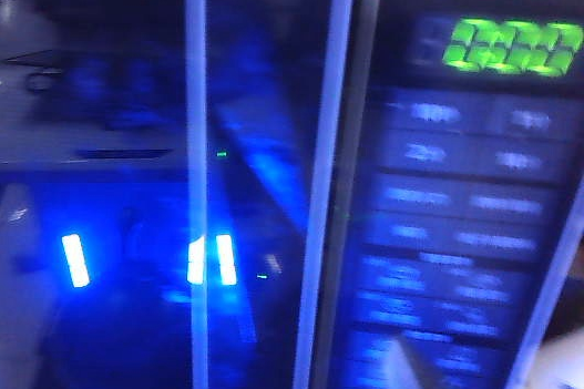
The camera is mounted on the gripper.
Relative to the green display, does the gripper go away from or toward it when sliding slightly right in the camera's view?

toward

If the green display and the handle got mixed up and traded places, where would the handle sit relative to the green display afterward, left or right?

right

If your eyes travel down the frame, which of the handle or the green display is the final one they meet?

the handle

